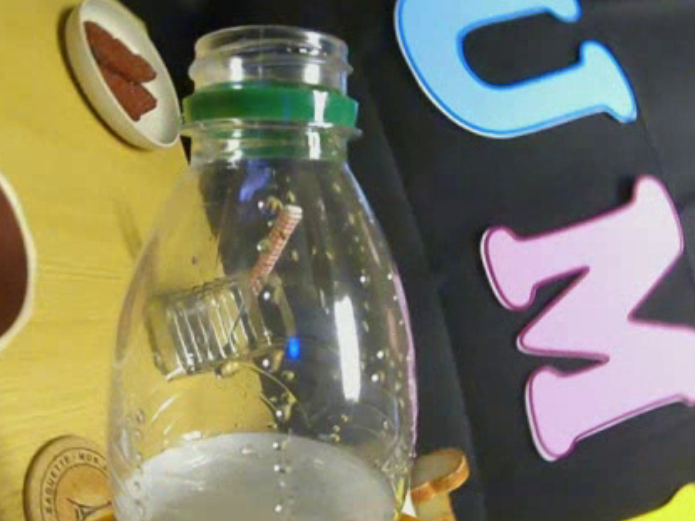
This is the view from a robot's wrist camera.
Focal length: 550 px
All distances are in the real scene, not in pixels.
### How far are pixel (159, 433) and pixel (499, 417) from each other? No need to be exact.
0.63 metres

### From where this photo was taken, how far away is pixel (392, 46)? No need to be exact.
0.69 metres

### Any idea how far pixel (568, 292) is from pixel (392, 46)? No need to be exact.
0.43 metres

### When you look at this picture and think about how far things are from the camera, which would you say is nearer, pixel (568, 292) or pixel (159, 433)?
pixel (159, 433)

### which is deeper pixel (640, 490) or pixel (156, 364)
pixel (640, 490)

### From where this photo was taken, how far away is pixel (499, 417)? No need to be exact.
0.65 metres

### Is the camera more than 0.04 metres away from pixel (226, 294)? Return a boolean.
true

